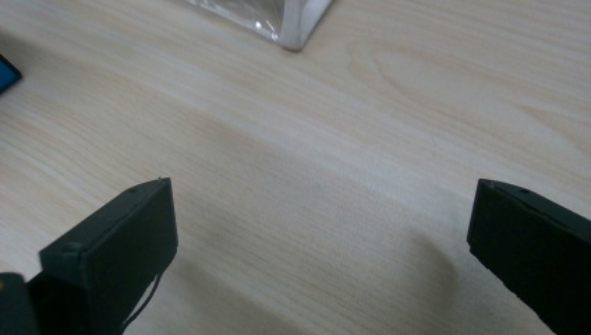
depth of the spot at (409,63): 0.145 m
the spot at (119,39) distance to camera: 0.149 m
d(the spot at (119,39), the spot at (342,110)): 0.116 m
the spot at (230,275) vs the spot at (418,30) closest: the spot at (230,275)
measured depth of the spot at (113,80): 0.137 m
